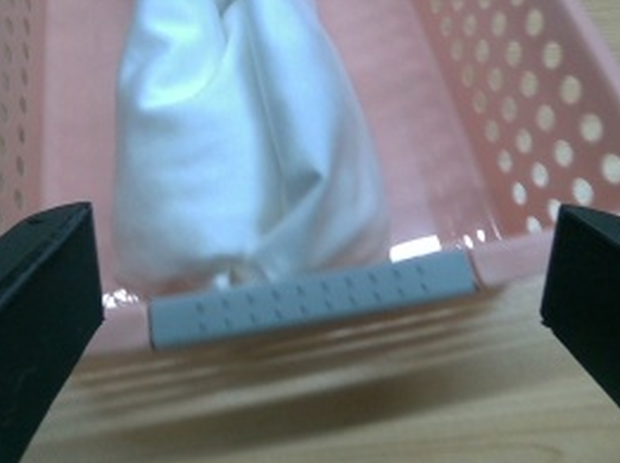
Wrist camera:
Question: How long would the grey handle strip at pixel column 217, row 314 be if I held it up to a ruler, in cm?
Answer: 7.8 cm

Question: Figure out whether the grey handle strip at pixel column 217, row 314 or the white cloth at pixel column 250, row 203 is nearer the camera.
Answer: The grey handle strip

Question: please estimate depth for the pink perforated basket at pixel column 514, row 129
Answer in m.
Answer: 0.201 m

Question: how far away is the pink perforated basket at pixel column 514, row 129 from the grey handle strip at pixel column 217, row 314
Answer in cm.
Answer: 14.4 cm

